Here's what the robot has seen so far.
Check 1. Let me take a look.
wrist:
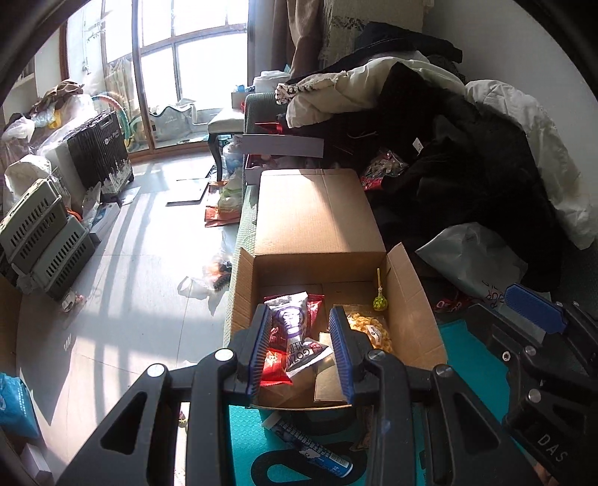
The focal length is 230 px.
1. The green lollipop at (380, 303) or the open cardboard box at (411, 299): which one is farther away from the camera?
the green lollipop
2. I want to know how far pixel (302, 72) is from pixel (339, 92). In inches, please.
about 24.3 inches
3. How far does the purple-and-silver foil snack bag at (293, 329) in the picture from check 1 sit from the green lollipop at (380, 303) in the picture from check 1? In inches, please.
about 6.7 inches
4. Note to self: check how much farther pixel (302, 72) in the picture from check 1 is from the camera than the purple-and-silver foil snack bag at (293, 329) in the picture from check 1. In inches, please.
about 21.7 inches
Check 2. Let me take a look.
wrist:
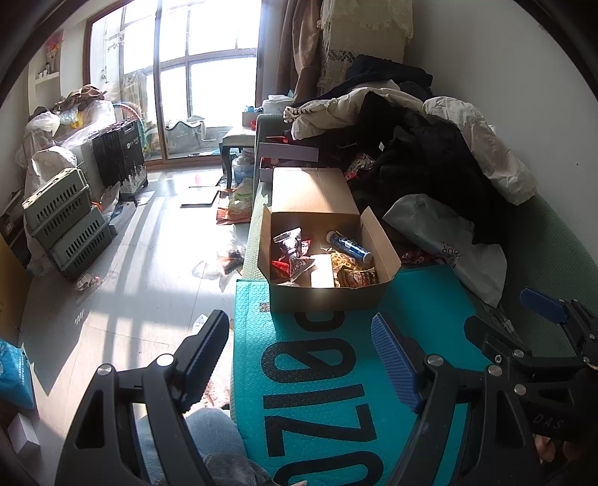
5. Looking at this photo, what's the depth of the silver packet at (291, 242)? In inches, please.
about 19.3 inches
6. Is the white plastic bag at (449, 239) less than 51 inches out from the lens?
yes
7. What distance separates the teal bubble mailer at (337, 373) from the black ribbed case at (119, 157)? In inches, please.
about 71.6 inches
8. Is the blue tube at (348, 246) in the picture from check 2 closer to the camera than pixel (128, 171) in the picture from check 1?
yes
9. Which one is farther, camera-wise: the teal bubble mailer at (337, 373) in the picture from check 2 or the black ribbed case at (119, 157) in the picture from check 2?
the black ribbed case
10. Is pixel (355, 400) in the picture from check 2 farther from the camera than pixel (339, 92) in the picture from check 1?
no
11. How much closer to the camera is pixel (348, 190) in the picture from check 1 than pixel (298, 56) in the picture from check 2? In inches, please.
22.4 inches
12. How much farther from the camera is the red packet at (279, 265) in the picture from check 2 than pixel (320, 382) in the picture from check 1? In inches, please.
8.0 inches
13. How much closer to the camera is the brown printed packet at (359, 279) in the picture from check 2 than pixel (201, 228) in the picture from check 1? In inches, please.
26.0 inches
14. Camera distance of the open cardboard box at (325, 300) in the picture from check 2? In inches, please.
about 16.6 inches
